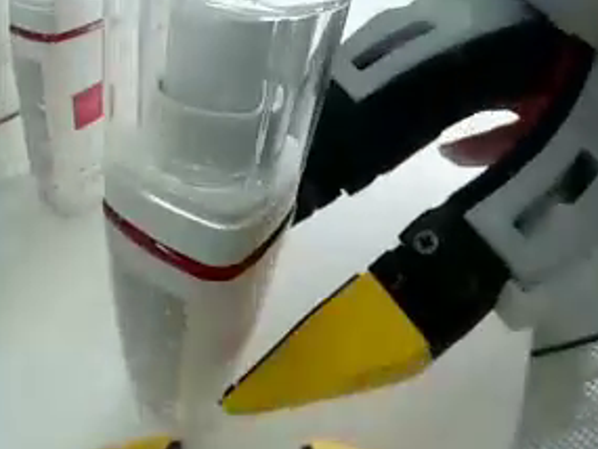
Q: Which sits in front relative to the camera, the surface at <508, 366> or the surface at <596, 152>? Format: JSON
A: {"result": "surface at <596, 152>"}
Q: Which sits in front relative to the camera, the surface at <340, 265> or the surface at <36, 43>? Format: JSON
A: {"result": "surface at <36, 43>"}
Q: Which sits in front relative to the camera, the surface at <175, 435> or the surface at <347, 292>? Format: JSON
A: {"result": "surface at <347, 292>"}
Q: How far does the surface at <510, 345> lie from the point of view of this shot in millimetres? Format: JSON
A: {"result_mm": 180}
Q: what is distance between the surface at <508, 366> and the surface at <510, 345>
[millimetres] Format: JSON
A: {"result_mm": 12}
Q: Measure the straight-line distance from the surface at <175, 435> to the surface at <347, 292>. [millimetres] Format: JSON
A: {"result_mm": 74}
